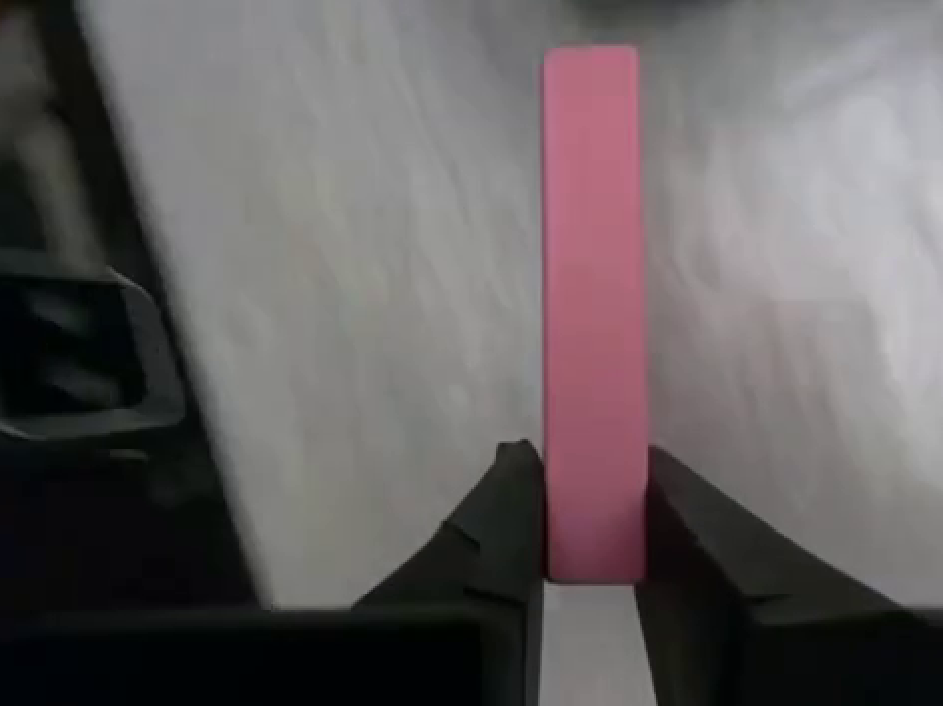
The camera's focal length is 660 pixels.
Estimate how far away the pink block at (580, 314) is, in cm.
8.8
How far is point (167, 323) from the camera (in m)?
0.179
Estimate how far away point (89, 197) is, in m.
0.195
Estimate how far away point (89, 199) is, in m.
0.195
